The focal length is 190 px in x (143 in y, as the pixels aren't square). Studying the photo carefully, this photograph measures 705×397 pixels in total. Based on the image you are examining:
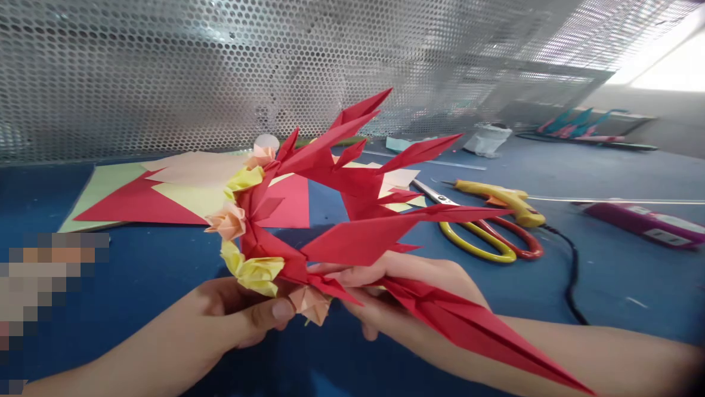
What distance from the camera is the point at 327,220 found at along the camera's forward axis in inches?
10.70

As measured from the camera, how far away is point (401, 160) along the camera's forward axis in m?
0.18

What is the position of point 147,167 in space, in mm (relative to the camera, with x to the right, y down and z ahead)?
(-381, -78, 270)

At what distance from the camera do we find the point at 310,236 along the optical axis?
239mm

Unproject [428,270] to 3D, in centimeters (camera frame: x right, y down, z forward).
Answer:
(4.0, 5.2, 12.2)

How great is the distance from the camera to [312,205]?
0.948ft

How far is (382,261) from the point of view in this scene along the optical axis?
12.1 centimetres

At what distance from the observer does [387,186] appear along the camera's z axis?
1.269 ft

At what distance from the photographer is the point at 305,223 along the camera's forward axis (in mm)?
256

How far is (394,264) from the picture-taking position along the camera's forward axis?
0.12 meters

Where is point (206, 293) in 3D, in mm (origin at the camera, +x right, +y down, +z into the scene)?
(-98, 87, 112)

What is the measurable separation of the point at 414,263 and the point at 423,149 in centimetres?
11.8

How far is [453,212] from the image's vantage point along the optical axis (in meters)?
0.17
